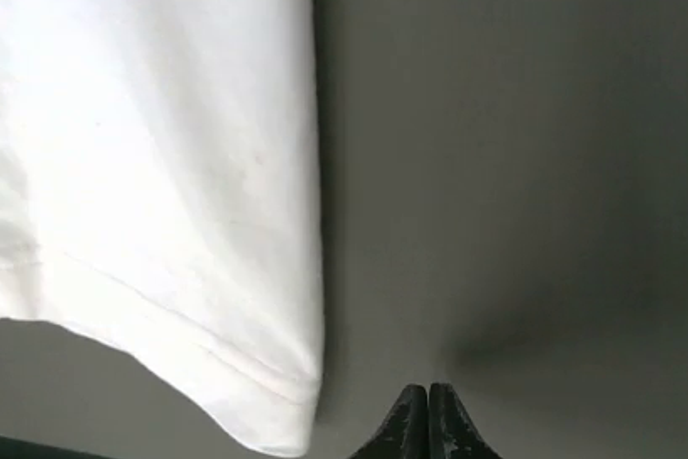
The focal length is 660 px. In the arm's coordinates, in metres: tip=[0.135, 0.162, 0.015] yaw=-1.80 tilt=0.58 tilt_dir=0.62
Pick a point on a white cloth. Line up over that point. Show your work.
White cloth: at (113, 113)
Going straight down, the gripper lands at: (449, 366)
Error right in the image ≈ -0.086 m
Error up in the image ≈ 0.052 m
Image right, in the arm's axes = (cos(yaw), sin(yaw)) = (cos(-1.80), sin(-1.80)) = (-0.227, -0.974)
Image up, in the arm's axes = (-sin(yaw), cos(yaw)) = (0.974, -0.227)
Move = error right × image right + error up × image up = -0.086 × (-0.227, -0.974) + 0.052 × (0.974, -0.227) = (0.070, 0.072) m
New position = tip + move = (0.135, 0.162) + (0.070, 0.072) = (0.205, 0.234) m
Length of the move = √(0.070² + 0.072²) = 0.100 m
Lined up before moving (within 0.02 m)? 0.100 ≥ 0.02, so no
